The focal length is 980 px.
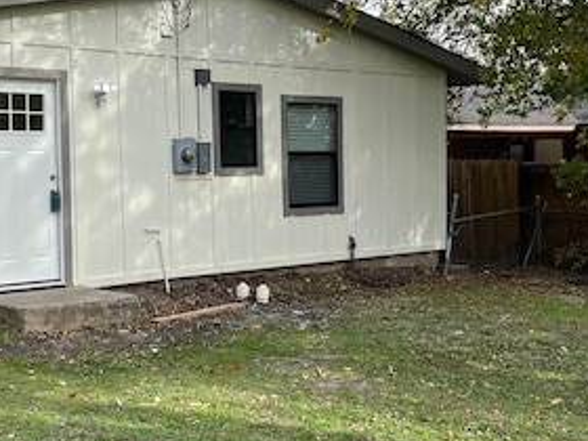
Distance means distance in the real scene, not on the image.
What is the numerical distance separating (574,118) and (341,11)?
45.1 feet

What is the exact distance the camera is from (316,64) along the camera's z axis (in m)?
11.2

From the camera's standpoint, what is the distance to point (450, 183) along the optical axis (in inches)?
585

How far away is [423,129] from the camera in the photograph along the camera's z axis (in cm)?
1260

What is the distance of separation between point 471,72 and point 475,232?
3.14m

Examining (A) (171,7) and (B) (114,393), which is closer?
(B) (114,393)

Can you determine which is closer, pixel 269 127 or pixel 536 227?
pixel 269 127

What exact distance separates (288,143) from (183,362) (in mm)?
4626

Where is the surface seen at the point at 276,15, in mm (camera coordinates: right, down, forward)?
(-201, -2271, 10838)

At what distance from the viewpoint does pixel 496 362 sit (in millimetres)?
7005

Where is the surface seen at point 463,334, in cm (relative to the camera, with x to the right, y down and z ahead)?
(136, 93, 810)

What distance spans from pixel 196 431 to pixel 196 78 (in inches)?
226

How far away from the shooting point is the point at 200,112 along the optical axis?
10267mm

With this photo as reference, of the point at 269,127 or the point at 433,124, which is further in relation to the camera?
the point at 433,124

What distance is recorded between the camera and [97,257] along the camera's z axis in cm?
944

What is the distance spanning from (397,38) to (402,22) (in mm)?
1898

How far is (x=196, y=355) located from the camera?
710 centimetres

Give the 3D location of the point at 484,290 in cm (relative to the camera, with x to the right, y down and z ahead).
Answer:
(210, 78, 1108)

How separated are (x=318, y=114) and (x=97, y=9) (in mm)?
3049

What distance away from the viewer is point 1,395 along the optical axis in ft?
18.9

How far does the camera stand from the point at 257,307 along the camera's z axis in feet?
31.4

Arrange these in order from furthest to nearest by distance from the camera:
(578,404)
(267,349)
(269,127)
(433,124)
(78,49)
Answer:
(433,124)
(269,127)
(78,49)
(267,349)
(578,404)

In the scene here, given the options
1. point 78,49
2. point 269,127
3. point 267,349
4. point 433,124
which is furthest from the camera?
point 433,124
